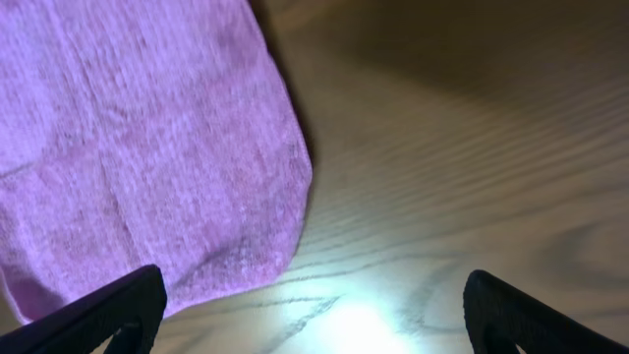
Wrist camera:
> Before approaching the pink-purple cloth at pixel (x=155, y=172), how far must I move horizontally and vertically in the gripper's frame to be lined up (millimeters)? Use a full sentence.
To line the gripper up with the pink-purple cloth at pixel (x=155, y=172) in its own frame, it should move 122 millimeters left and 29 millimeters down.
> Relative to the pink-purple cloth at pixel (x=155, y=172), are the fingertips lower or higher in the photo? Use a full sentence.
In the photo, the fingertips appear lower than the pink-purple cloth at pixel (x=155, y=172).
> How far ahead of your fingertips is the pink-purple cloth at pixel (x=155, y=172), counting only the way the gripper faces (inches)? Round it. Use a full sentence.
Measured along the approach axis, the fingertips are short of the pink-purple cloth at pixel (x=155, y=172) by 6 inches.
